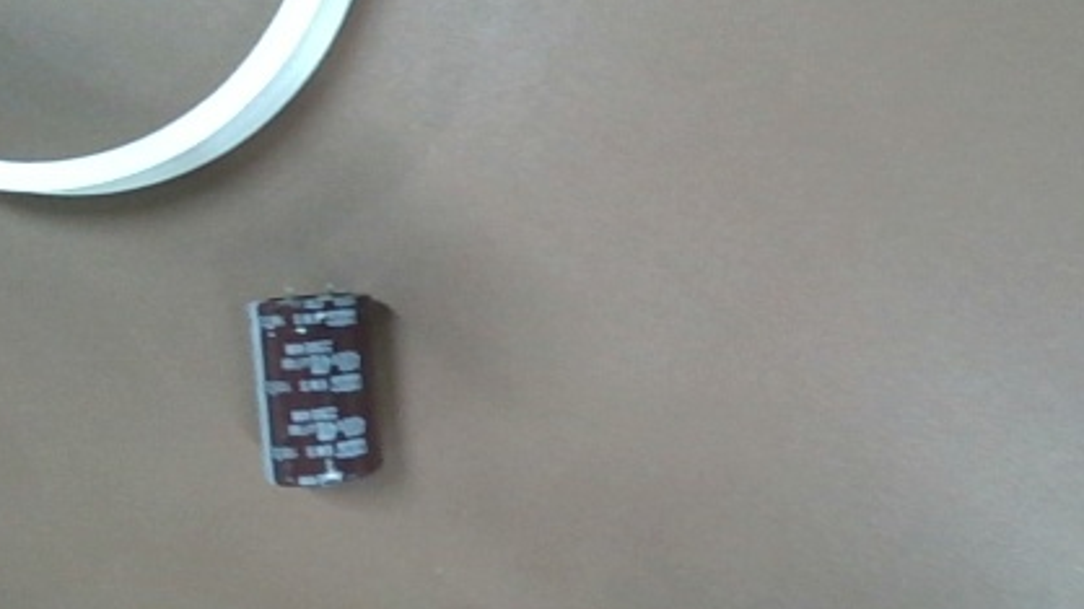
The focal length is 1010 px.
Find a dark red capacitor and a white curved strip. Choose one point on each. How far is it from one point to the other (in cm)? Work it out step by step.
Dark red capacitor: at (320, 387), depth ≈ 24.5 cm
White curved strip: at (315, 14), depth ≈ 24.4 cm
Gap across the image ≈ 9.1 cm
Depth gap = 24.5 - 24.4 = 0.1 cm
Total distance = sqrt(gap across the image^2 + depth gap^2) = sqrt(9.1^2 + 0.1^2) = 9.1 cm
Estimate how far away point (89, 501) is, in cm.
27.6
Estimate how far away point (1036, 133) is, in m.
0.264
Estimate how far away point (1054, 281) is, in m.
0.268
